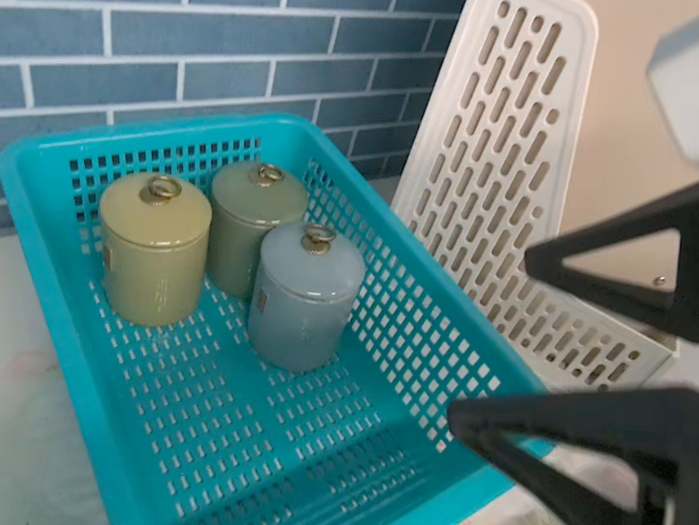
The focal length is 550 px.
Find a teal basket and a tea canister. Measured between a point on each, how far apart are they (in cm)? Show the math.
Teal basket: pixel (272, 481), depth ≈ 37.8 cm
Tea canister: pixel (153, 208), depth ≈ 39.5 cm
Difference across the image ≈ 19.8 cm
Depth difference = 39.5 - 37.8 = 1.7 cm
Total distance = √(difference across the image² + depth difference²) = √(19.8² + 1.7²) = 19.9 cm
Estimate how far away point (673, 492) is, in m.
0.135
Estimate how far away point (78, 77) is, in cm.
45.1
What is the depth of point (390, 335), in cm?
43.9
